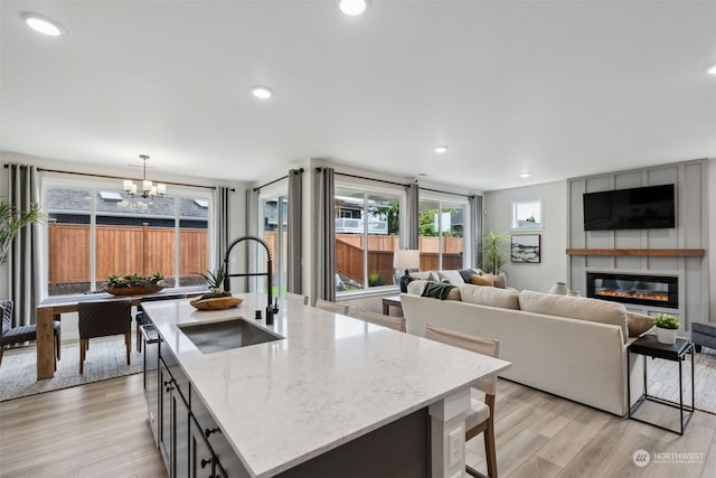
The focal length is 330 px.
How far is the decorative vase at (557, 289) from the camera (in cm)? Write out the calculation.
Edges: (548, 290), (569, 292)
Physical size ≈ 24.9 cm
Size in pixels = √((569 − 548)² + (292 − 290)²) = 21 px
Distance = focal length × physical size / size in pixels = 330 × 24.9 / 21 = 391.3 cm
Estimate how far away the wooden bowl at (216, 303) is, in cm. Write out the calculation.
Edges: (190, 304), (242, 300)
Physical size ≈ 37.6 cm
Size in pixels = √((242 − 190)² + (304 − 300)²) = 52 px
Distance = focal length × physical size / size in pixels = 330 × 37.6 / 52 = 238.6 cm
